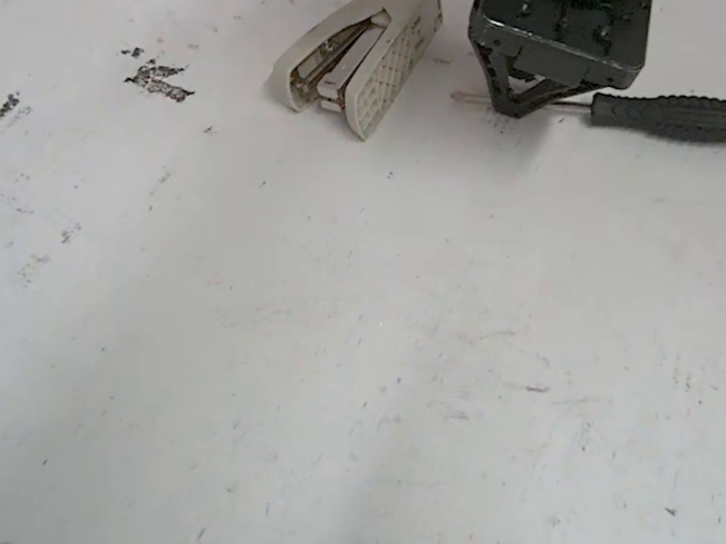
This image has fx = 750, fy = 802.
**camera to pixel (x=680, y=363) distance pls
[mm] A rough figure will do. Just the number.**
290

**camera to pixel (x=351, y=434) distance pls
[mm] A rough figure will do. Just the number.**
296

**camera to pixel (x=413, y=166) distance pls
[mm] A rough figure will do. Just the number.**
367

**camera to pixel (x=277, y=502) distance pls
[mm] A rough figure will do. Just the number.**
287

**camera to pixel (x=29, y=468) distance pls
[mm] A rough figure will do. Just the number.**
309

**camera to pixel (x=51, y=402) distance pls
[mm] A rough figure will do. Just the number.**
324

